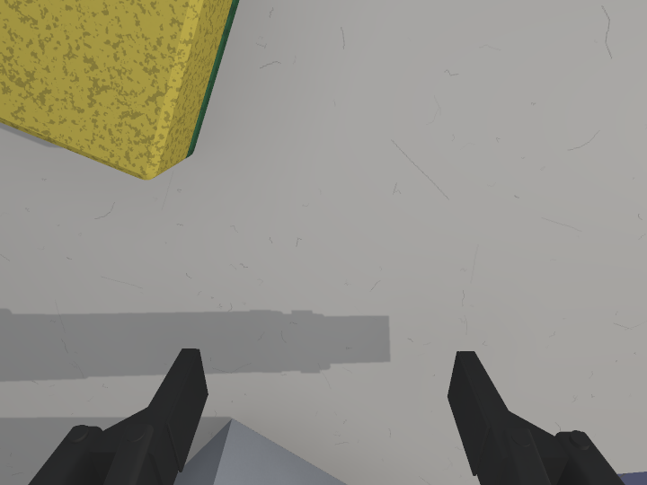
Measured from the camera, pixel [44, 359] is 0.16 m away.
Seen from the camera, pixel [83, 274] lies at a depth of 0.15 m.
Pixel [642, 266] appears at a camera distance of 0.14 m.
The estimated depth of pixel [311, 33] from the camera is 0.11 m.
